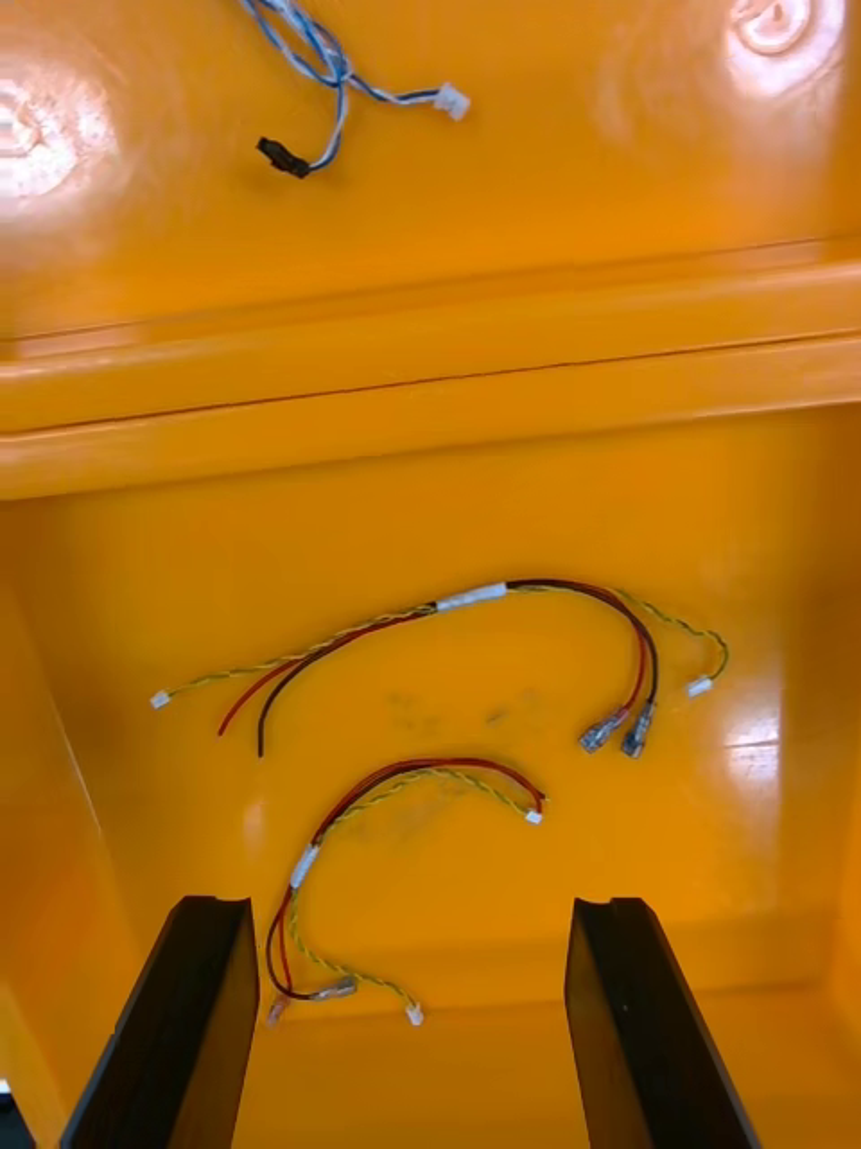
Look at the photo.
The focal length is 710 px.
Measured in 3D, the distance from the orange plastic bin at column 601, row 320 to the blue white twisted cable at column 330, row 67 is 0.104 m.
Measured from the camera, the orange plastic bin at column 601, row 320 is 0.151 m away.
